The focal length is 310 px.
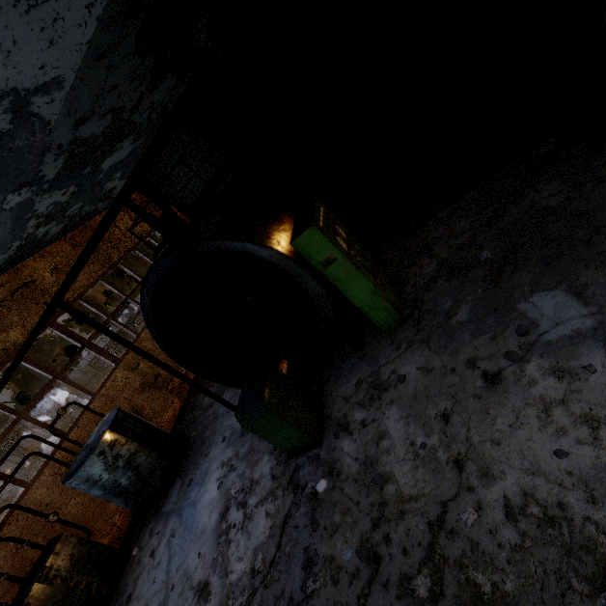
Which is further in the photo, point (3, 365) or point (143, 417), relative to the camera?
point (143, 417)

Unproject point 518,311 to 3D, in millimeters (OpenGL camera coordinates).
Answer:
(2810, -100, -4046)

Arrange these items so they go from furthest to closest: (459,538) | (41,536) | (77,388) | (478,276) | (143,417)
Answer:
(143,417) → (77,388) → (41,536) → (478,276) → (459,538)

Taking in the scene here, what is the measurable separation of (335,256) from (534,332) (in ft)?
8.94

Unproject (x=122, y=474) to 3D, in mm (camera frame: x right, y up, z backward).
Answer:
(-4394, -4143, -7444)

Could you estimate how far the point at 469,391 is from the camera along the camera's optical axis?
3.85 metres

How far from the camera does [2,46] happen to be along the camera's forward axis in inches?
164

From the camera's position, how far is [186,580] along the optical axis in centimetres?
537

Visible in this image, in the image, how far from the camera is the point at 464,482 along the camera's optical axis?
3.26m

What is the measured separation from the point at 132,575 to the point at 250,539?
4034mm

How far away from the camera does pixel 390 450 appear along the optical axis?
412 cm

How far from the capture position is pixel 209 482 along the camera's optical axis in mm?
6808

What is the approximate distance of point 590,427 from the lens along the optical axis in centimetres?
282

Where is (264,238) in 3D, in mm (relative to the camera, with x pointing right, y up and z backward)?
(-603, 1018, -4860)

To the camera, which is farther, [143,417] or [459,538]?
[143,417]

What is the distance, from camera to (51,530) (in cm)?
726

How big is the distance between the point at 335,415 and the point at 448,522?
235 centimetres

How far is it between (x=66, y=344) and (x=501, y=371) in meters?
42.8

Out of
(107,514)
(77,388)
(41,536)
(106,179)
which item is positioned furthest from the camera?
(106,179)

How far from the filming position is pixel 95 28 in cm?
536

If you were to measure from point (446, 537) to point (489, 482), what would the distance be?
2.31 feet

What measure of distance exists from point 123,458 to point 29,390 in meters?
33.6

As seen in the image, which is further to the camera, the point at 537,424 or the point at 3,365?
the point at 3,365
